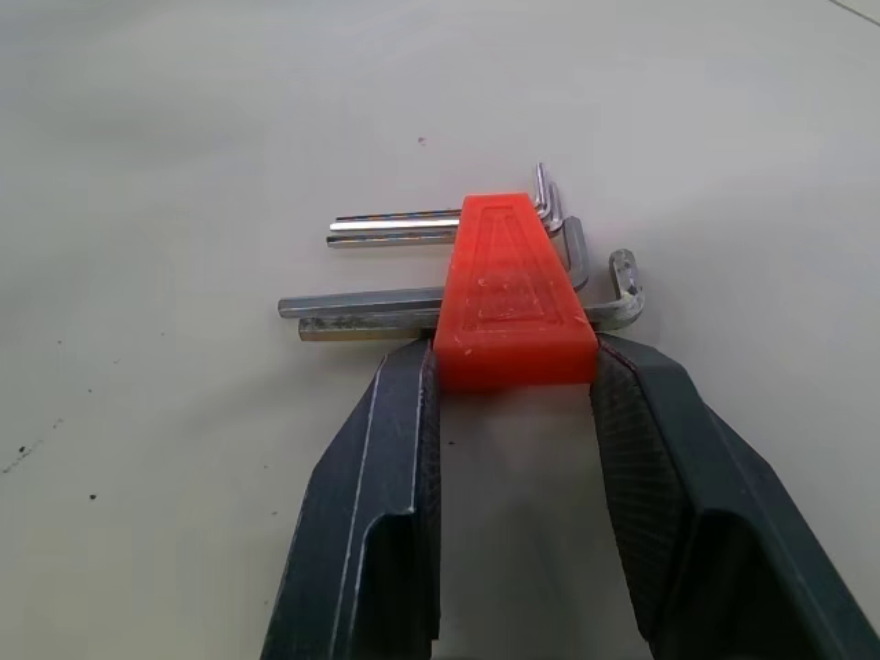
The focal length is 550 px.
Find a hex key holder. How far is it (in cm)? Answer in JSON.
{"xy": [516, 296], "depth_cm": 9.8}
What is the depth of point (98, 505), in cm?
10.0
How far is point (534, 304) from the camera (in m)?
0.10
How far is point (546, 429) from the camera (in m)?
0.10
